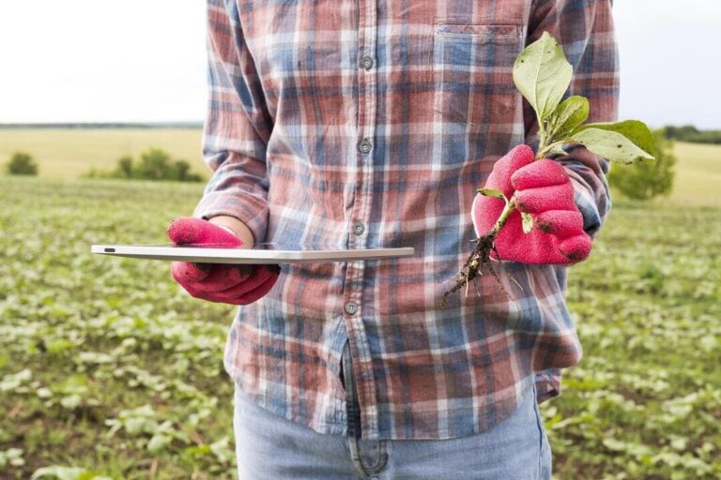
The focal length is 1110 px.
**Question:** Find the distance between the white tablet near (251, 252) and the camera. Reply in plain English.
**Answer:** The photo places the white tablet near (251, 252) at a depth of 812 mm.

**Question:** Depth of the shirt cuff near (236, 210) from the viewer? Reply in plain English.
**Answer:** From where the picture was taken, the shirt cuff near (236, 210) is about 1018 mm away.

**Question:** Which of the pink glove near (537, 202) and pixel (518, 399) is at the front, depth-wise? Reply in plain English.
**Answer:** Out of the pink glove near (537, 202) and pixel (518, 399), closest to the camera is the pink glove near (537, 202).

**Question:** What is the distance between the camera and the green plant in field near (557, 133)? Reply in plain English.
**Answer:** Measured from the camera, the green plant in field near (557, 133) is 873 mm away.

